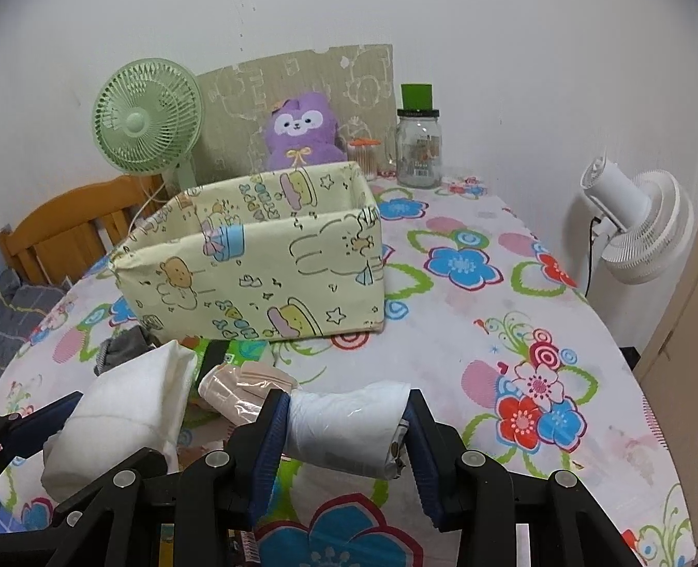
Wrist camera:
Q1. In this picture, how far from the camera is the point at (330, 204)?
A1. About 32.8 cm

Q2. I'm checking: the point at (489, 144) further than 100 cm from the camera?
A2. No

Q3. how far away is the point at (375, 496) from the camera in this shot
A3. About 13.9 cm

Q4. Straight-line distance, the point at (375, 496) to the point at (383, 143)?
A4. About 64.0 cm

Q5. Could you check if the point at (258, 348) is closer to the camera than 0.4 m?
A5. Yes

